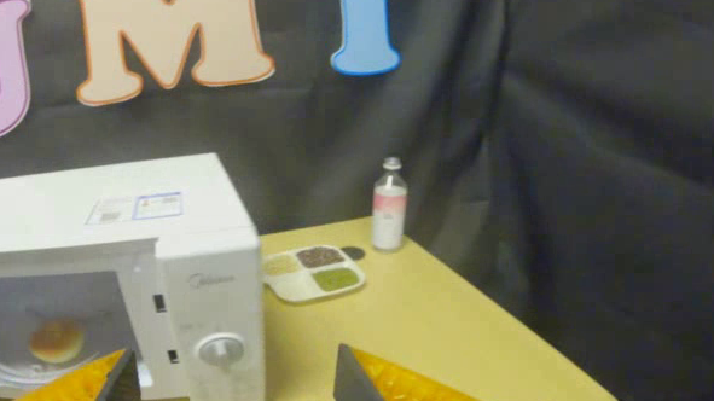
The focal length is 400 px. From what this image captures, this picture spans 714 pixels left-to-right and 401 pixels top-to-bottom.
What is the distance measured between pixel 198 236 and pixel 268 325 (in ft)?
1.00

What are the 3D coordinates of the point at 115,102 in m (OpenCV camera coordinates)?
(-0.414, -0.204, 0.566)

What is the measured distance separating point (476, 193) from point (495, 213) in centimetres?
8.4

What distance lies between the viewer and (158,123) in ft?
2.03

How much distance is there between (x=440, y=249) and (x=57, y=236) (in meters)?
1.00

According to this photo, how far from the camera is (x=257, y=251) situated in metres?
0.28

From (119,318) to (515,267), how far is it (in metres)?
0.98

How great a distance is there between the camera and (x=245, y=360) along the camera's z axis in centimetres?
31.8

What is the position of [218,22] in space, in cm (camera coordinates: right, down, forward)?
(-22.6, -36.8, 59.9)

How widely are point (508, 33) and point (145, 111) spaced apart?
89.7 centimetres

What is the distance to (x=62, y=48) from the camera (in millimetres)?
486

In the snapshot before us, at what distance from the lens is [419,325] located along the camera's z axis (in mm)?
544

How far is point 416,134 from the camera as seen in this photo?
88.1 cm

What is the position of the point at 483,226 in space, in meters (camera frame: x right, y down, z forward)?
(0.367, 0.080, 1.064)

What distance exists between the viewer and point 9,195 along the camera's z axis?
0.30m

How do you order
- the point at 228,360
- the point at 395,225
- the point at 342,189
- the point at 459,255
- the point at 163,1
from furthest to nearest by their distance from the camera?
the point at 459,255, the point at 342,189, the point at 395,225, the point at 163,1, the point at 228,360

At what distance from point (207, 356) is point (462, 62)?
0.89m

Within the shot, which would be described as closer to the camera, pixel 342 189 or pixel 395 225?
pixel 395 225

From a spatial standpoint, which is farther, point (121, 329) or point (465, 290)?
point (465, 290)

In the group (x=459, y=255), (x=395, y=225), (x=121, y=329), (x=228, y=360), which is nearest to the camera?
(x=228, y=360)

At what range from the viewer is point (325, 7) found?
685 mm

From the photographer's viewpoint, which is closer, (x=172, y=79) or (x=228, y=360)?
(x=228, y=360)

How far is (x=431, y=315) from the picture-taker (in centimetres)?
56.7
